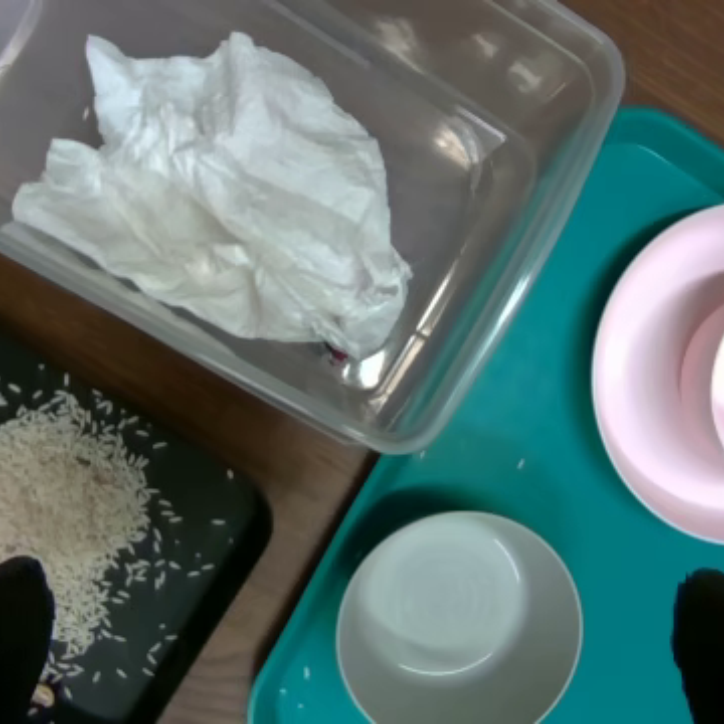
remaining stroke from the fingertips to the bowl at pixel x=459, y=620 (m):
0.19
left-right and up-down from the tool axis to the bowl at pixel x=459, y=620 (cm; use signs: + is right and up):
5, -21
